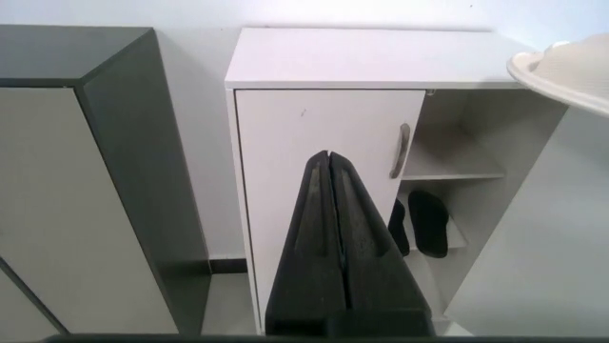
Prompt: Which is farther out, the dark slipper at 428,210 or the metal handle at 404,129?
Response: the dark slipper

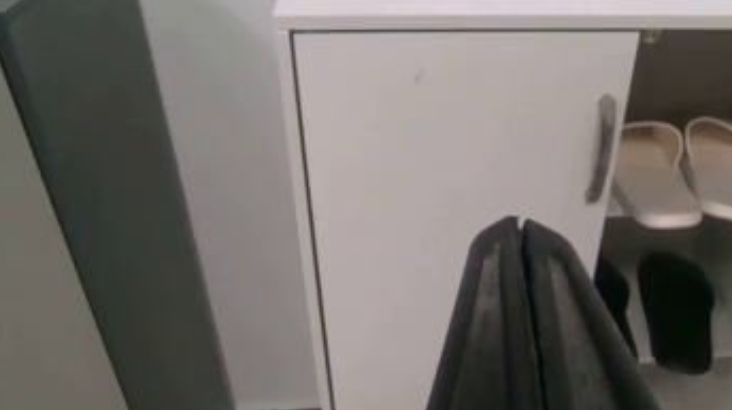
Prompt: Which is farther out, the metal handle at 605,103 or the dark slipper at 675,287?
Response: the dark slipper

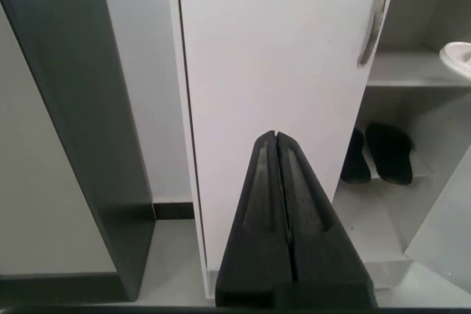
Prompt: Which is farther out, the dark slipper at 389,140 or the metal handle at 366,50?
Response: the dark slipper

